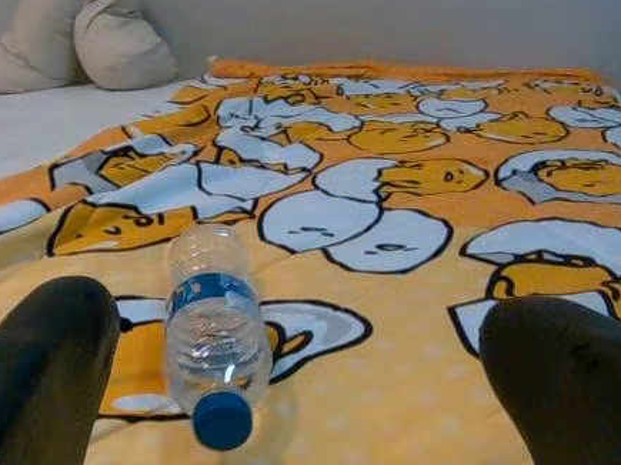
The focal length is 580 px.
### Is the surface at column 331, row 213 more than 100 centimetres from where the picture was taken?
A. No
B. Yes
A

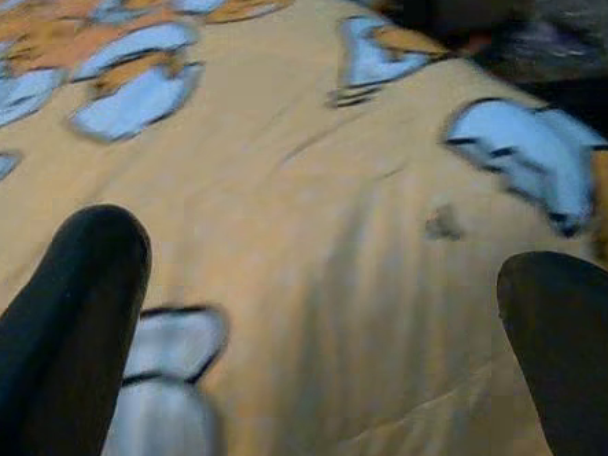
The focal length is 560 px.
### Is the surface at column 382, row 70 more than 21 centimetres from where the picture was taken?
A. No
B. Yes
B

